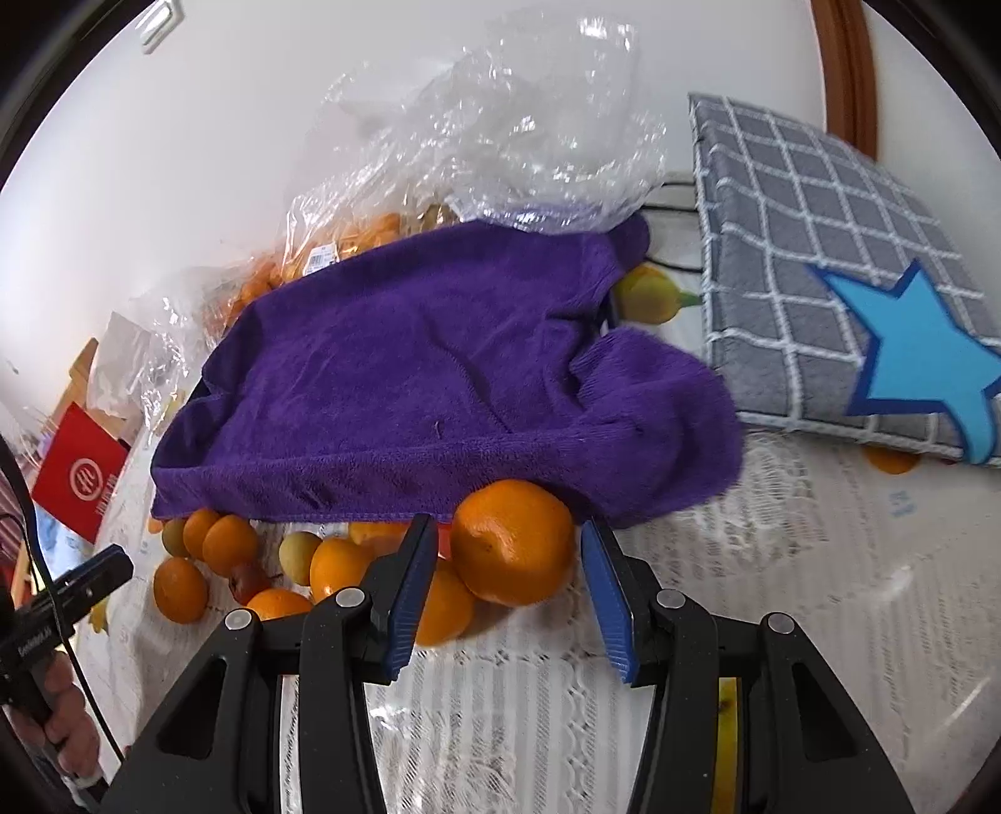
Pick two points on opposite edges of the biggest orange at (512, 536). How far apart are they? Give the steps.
Real span ≈ 4.1 cm
Opposite edges: (510, 479), (515, 606)
Apparent span = sqrt((515 - 510)^2 + (606 - 479)^2) = 127 px
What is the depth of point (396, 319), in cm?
25.9
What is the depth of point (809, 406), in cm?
11.8
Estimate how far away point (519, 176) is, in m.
0.25
